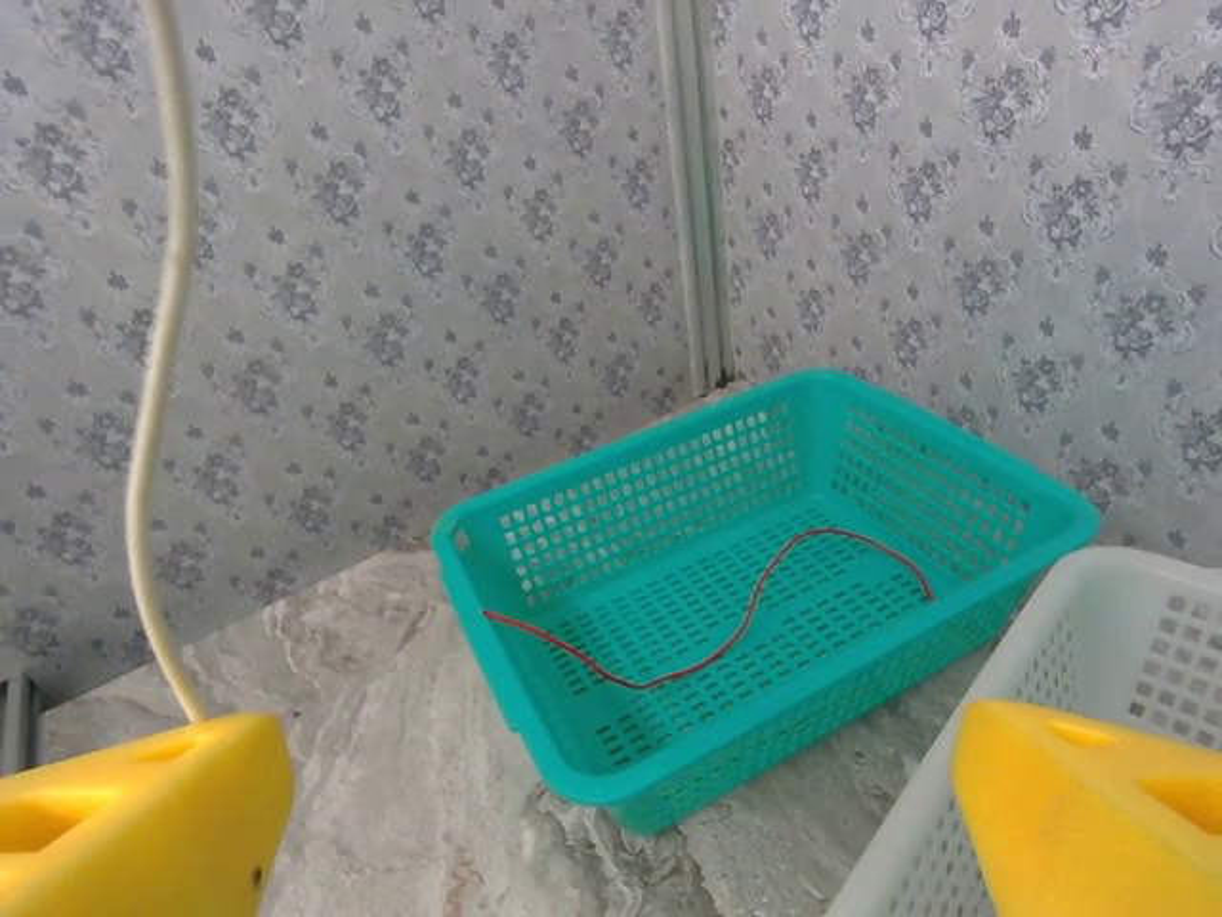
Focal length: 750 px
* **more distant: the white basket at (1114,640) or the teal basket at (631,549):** The teal basket
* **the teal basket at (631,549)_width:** 24.6 cm
